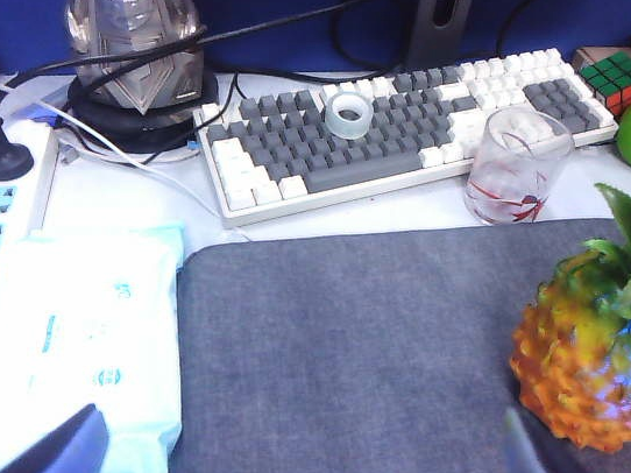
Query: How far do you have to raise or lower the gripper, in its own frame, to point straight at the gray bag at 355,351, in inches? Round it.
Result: Down: 8 in
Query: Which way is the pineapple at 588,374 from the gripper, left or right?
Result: Right
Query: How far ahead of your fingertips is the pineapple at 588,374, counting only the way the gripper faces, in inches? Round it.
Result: Approximately 6 in
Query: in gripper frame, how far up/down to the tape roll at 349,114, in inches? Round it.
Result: Down: 4 in
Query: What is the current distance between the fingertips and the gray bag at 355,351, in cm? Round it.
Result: Approximately 28 cm
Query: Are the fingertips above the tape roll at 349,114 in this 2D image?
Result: No
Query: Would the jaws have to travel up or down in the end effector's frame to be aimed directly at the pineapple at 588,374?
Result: Down
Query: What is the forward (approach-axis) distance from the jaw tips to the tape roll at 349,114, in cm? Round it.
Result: Approximately 44 cm
